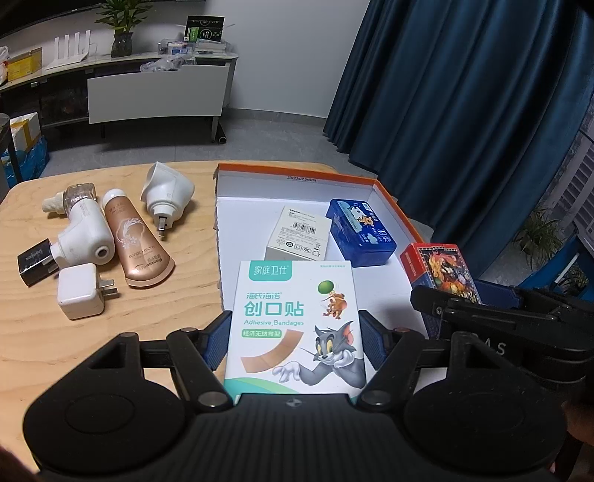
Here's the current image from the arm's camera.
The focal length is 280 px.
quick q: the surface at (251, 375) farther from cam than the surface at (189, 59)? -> No.
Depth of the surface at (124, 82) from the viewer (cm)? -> About 78.0cm.
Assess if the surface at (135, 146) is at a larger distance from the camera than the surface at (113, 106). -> Yes.
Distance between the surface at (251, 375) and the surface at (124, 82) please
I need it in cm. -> About 119.4cm.
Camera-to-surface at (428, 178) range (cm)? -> About 108.5cm.
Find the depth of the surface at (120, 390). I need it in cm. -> About 5.5cm.
